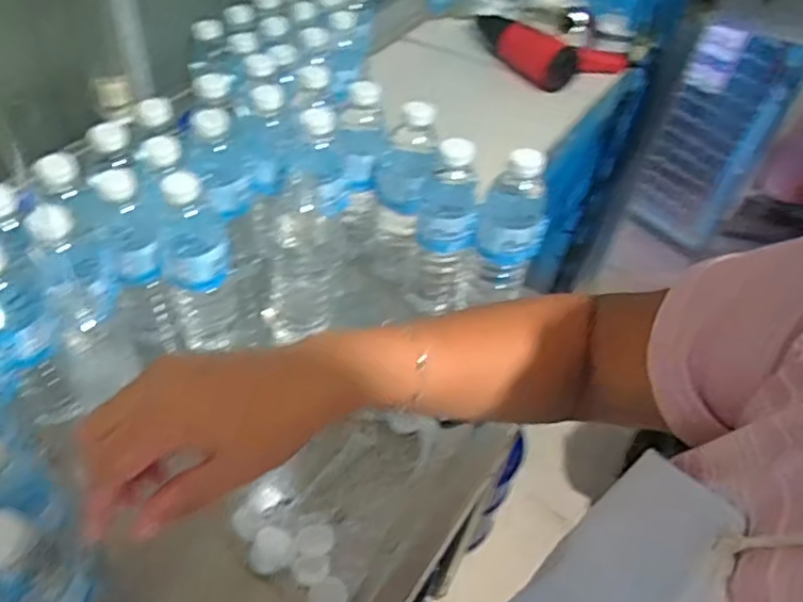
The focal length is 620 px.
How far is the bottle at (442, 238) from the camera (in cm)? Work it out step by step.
Opposite edges: (460, 138), (431, 316)
Real size ≈ 19.3 cm
Size in pixels = √((460 − 431)² + (316 − 138)²) = 180 px
Depth = focal length × real size / size in pixels = 620 × 19.3 / 180 = 66.5 cm
